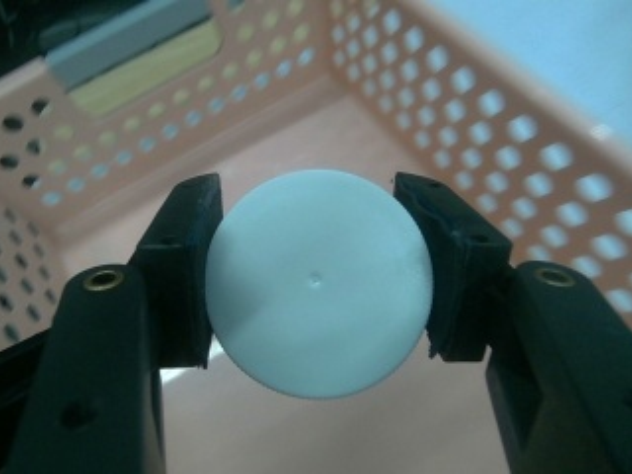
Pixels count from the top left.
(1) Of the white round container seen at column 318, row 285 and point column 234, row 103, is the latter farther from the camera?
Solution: yes
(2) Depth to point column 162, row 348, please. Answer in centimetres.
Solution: It's roughly 8.1 cm from the lens.
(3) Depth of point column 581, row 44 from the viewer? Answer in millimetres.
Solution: 257 mm from the camera.
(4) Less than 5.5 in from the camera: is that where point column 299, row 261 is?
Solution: yes
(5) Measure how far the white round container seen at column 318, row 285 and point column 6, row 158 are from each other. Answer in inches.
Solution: My estimate is 7.8 in.
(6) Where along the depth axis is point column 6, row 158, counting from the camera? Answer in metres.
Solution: I'd say 0.202 m.
